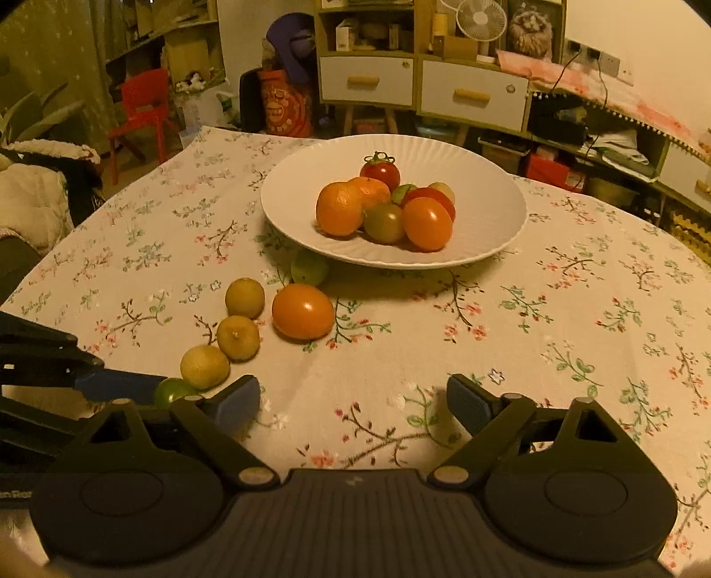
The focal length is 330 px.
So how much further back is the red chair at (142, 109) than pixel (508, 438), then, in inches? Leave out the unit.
45.9
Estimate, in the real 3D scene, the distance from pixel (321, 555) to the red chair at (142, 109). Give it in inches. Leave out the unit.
75.6
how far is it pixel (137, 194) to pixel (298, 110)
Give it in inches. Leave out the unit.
44.9
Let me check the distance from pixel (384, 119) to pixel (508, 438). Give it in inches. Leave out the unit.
51.2
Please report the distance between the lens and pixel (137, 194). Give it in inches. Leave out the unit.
14.2
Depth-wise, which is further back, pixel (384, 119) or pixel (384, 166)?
pixel (384, 119)
